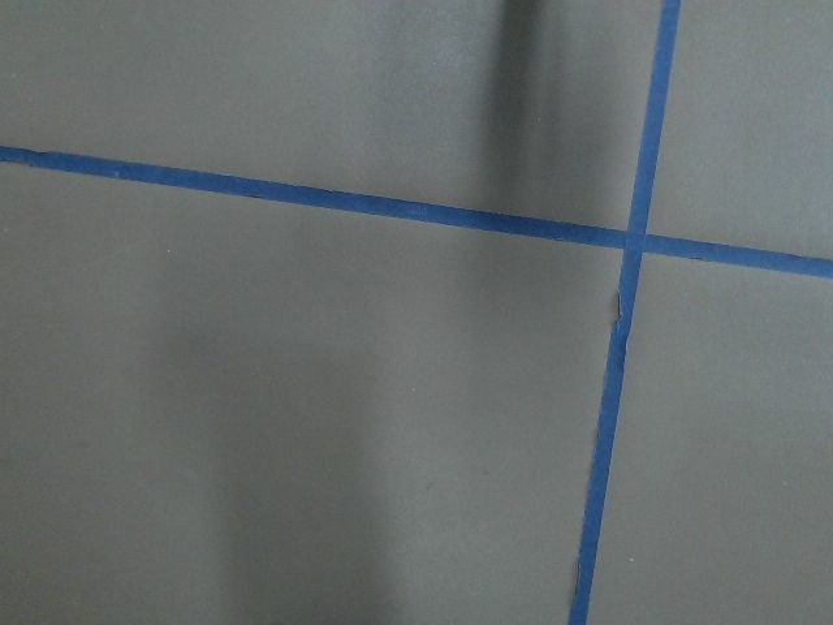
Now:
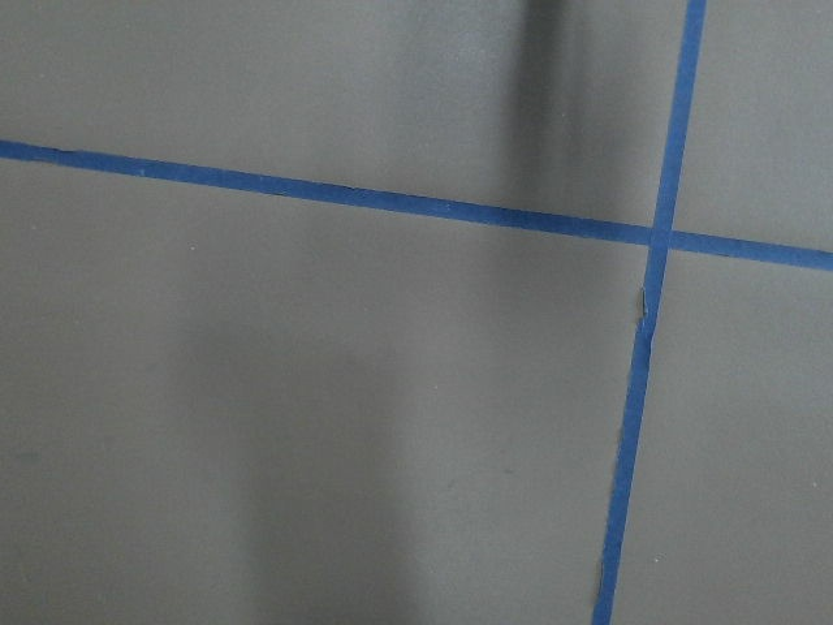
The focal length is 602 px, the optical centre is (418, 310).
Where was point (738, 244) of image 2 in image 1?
[711, 247]
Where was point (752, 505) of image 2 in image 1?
[725, 504]
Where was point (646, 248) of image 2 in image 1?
[621, 251]
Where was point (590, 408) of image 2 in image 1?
[566, 409]
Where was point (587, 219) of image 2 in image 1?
[563, 223]
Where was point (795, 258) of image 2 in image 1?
[766, 261]
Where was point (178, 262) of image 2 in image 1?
[154, 265]
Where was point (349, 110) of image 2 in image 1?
[327, 112]
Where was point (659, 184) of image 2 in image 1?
[633, 188]
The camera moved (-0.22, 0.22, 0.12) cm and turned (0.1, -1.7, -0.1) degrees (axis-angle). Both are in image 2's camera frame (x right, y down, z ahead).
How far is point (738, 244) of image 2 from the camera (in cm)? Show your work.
In image 1: (711, 247)
Lens distortion: small
Corrected for the turn = (711, 247) rotated by (-0.1, 1.7, 0.1) degrees = (733, 248)
Shift in x = 733 - 738 = -5 px, too small to triangulate
Depth ≈ 32.5 cm
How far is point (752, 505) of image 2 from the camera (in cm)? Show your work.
In image 1: (725, 504)
Lens distortion: small
Corrected for the turn = (725, 504) rotated by (-0.1, 1.7, 0.1) degrees = (748, 509)
Shift in x = 748 - 752 = -4 px, too small to triangulate
Depth ≈ 33.1 cm
